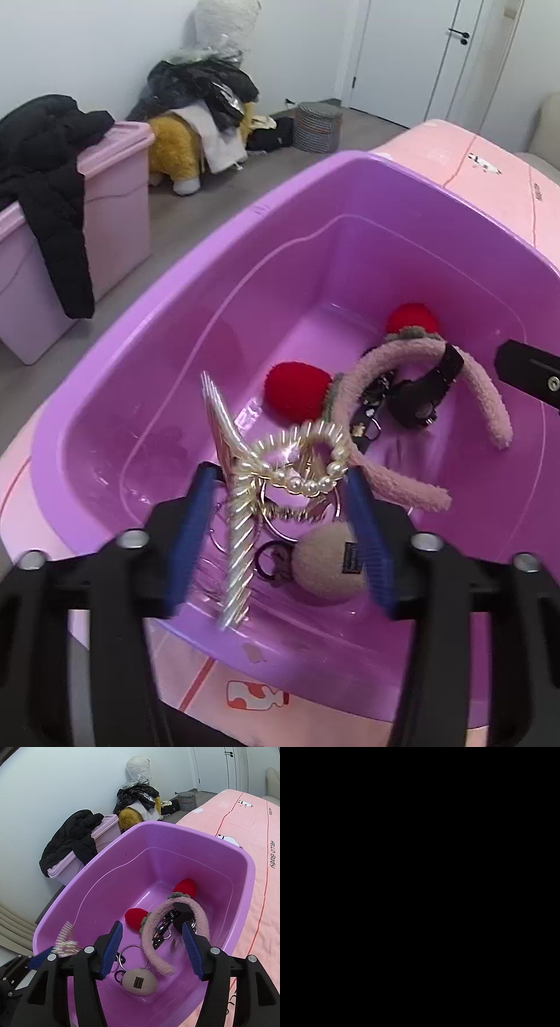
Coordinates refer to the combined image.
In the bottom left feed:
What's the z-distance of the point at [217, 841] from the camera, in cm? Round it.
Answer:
19 centimeters.
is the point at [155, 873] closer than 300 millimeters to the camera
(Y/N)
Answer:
N.
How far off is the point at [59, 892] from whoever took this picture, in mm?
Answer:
1329 millimeters.
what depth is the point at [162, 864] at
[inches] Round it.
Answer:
13 inches.
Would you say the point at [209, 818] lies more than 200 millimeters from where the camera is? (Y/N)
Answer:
Y.
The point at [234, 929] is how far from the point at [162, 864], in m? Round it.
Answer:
0.25 meters.
